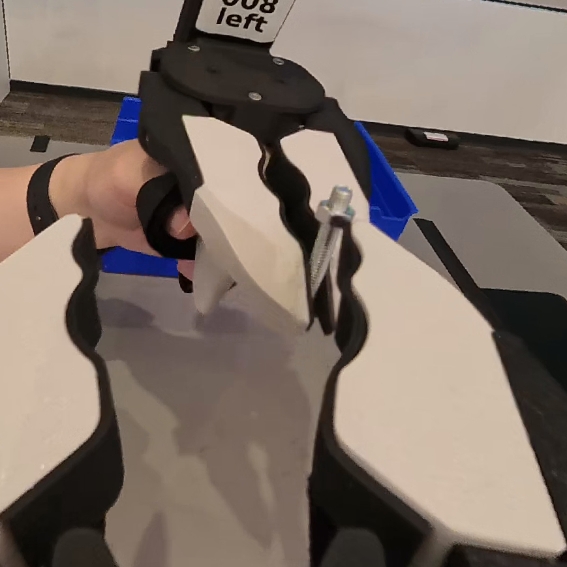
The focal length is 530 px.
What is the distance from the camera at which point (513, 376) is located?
0.285 ft

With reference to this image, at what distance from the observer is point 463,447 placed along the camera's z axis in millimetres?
75

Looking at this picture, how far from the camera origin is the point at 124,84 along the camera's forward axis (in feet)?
8.951

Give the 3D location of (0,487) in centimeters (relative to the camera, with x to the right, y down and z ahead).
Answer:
(-3.5, 2.5, 6.2)

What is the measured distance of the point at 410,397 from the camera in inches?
3.19

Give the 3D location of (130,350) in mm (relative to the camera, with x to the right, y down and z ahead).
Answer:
(-125, 53, 411)

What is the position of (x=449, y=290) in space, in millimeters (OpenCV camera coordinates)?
(31, 1, 105)

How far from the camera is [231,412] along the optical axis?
15.27 inches

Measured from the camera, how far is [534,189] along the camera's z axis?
284.7cm

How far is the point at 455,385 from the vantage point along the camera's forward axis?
0.084 m

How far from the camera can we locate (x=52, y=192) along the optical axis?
0.292 metres

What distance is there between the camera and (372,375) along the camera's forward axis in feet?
0.275
